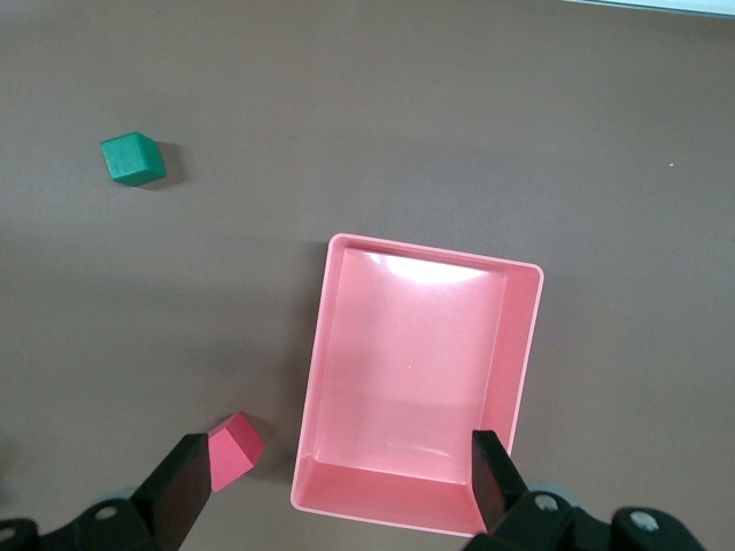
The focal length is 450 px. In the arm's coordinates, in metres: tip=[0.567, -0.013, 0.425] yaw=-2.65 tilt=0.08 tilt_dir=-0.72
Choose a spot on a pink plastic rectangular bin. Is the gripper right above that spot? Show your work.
Pink plastic rectangular bin: at (422, 343)
Going straight down, the gripper lands at: (368, 310)
Offset right in the image ≈ 0.071 m
Offset up in the image ≈ -0.046 m
Image right, in the arm's axes = (cos(yaw), sin(yaw)) = (cos(-2.65), sin(-2.65)) = (-0.882, -0.472)
Image up, in the arm's axes = (-sin(yaw), cos(yaw)) = (0.472, -0.882)
Move = offset right × image right + offset up × image up = 0.071 × (-0.882, -0.472) + (-0.046) × (0.472, -0.882) = (-0.084, 0.007) m
New position = tip + move = (0.567, -0.013) + (-0.084, 0.007) = (0.483, -0.006) m
Length of the move = √((-0.084)² + 0.007²) = 0.084 m
Lined up (within 0.02 m)? 0.084 ≥ 0.02, so no
